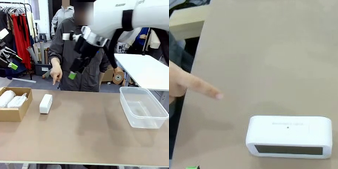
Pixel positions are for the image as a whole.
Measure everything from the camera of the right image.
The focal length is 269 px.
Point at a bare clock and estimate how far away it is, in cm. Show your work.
Position in the image: (289, 137)
Endpoints: (246, 136), (332, 137)
Apparent size = sqrt((332 - 246)^2 + (137 - 136)^2) = 86 px
Actual size ≈ 13.2 cm
Distance = focal length * actual size / apparent size = 269 * 13.2 / 86 = 41.3 cm
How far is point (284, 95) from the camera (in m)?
0.523
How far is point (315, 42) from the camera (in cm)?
57.5
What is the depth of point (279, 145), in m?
0.403
